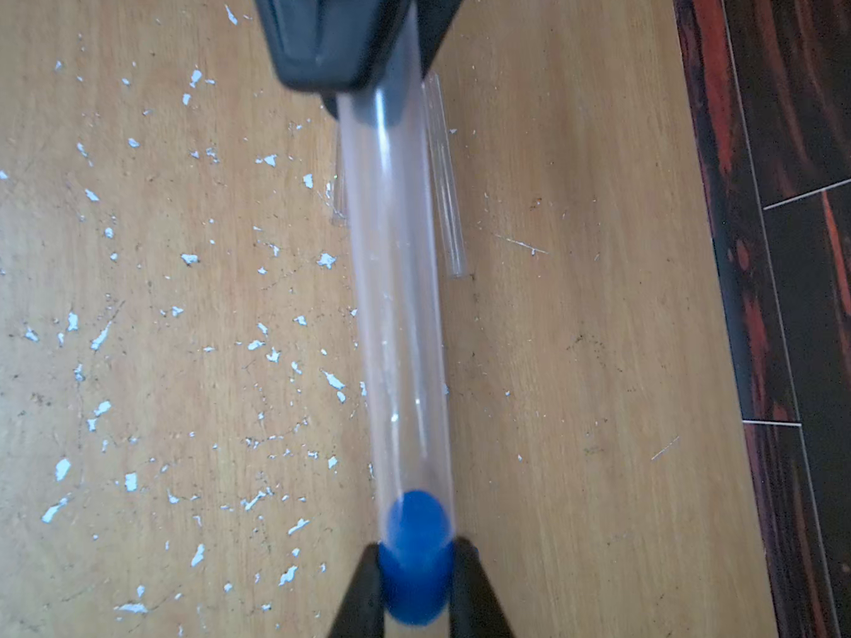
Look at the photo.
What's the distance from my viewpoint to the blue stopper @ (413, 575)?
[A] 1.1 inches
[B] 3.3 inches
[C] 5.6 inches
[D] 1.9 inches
B
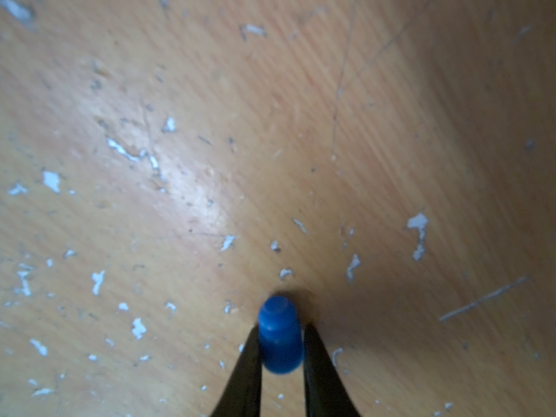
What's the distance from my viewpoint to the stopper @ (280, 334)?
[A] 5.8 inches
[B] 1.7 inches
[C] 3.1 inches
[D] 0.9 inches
C
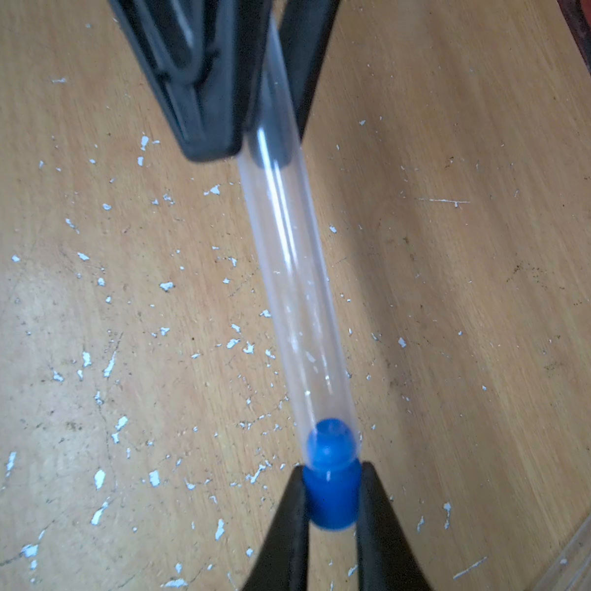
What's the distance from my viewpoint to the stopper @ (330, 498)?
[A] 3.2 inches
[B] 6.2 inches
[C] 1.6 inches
A
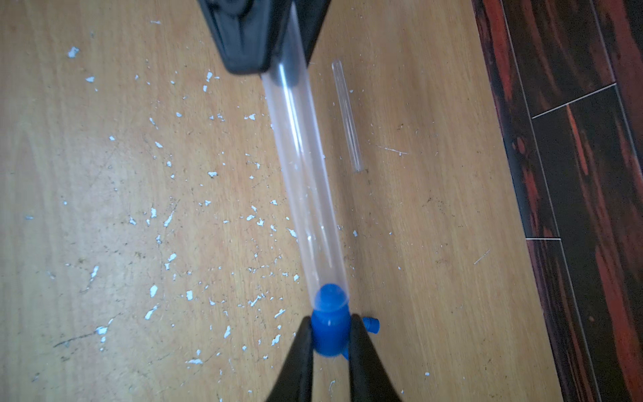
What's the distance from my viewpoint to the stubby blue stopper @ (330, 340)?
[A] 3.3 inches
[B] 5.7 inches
A
